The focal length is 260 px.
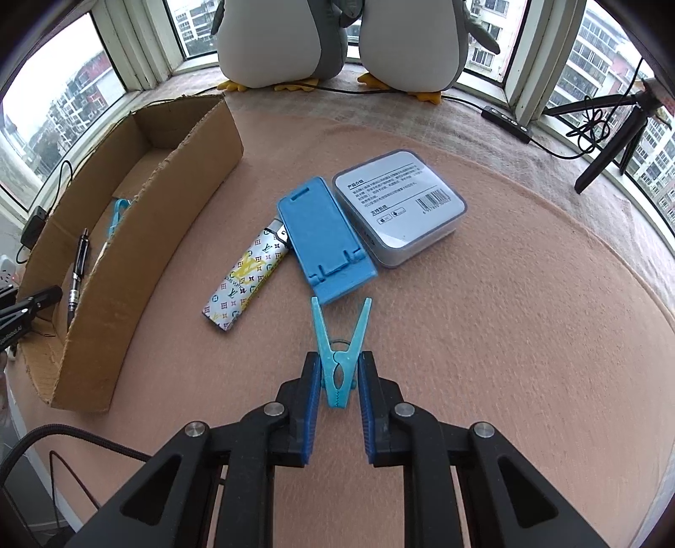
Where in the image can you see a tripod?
(615, 142)

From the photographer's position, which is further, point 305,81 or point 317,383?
point 305,81

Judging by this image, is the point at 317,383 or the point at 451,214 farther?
the point at 451,214

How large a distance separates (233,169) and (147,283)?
120 millimetres

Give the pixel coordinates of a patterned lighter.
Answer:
(247,280)

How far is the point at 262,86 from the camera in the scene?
24.8 centimetres

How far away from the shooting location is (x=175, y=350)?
0.486ft

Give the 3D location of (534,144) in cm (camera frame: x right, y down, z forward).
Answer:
(24.4, -18.6, 21.7)

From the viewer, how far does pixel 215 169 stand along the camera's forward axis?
0.564ft

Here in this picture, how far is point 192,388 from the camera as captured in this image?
0.14 m

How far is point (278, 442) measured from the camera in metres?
0.07

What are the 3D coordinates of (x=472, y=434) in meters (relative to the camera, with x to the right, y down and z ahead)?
(0.040, 0.043, 0.063)

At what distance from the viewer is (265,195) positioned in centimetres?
18.5

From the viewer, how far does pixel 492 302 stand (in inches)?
6.00

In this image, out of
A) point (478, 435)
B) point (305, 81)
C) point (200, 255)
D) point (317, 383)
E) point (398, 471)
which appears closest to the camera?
point (478, 435)

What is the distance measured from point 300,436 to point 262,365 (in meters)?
0.08

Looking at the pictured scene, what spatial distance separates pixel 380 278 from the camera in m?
0.16

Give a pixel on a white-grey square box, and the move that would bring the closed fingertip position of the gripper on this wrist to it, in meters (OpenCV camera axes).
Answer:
(401, 207), offset (0.037, -0.088, 0.020)

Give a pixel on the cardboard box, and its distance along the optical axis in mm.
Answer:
[139, 235], 125 mm

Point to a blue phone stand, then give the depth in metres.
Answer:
(322, 240), 0.149 metres

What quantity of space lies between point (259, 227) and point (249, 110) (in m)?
0.19

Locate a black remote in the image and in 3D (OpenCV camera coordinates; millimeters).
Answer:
[506,120], at (205, -212, 217)

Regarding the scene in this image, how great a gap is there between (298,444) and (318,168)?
7.53 inches
